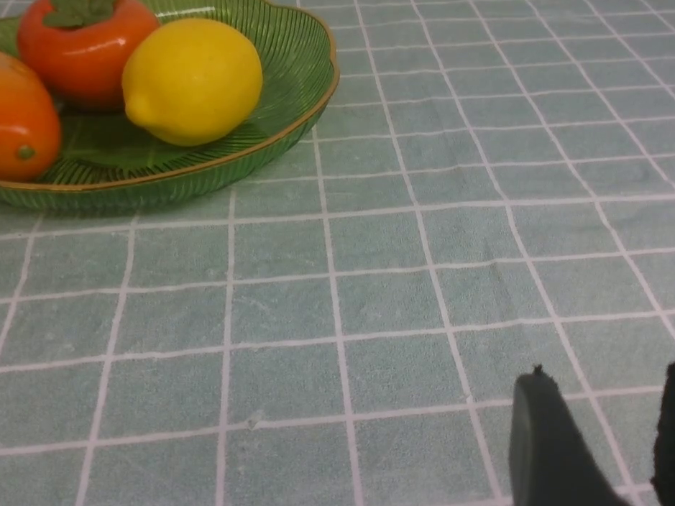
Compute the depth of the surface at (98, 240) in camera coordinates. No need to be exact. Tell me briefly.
That's 13 inches.
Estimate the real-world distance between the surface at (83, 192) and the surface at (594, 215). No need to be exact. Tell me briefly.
Estimated: 10 inches.
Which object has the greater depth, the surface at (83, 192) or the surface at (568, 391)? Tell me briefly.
My answer is the surface at (83, 192).
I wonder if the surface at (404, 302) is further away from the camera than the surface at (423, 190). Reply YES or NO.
NO
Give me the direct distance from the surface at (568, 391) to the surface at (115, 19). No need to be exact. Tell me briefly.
It's about 13 inches.
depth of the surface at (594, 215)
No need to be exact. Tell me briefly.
Roughly 13 inches from the viewpoint.
